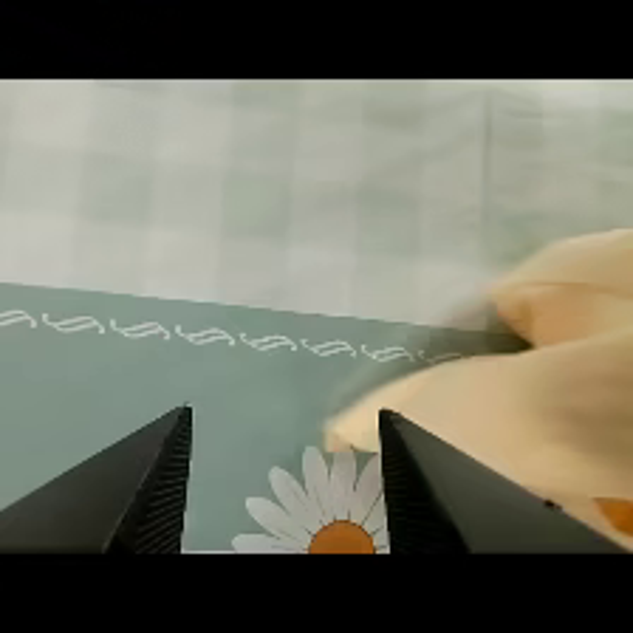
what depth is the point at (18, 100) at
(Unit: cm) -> 36.6cm.
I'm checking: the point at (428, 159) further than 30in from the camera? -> No.
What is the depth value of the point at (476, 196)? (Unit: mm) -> 407mm.
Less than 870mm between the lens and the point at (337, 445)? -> Yes.
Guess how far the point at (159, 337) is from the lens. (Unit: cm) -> 36.0cm.
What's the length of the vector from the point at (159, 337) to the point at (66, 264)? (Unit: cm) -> 6.2cm.
